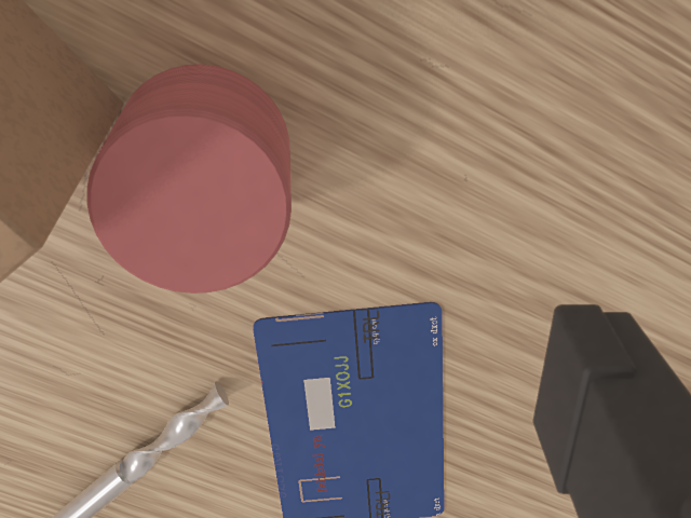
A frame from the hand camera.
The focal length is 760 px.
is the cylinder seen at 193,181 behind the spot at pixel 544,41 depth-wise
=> Nope.
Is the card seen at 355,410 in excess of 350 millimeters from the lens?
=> Nope.
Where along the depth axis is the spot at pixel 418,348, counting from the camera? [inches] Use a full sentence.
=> The estimated depth of the spot at pixel 418,348 from the camera is 8.8 inches.
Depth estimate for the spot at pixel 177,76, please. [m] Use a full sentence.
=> The camera sees the spot at pixel 177,76 at a depth of 0.171 meters.
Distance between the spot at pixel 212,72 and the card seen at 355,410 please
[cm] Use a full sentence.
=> The Euclidean distance from the spot at pixel 212,72 to the card seen at 355,410 measures 11.3 centimeters.
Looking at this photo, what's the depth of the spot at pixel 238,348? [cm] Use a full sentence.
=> The spot at pixel 238,348 has a depth from the camera of 22.1 centimeters.
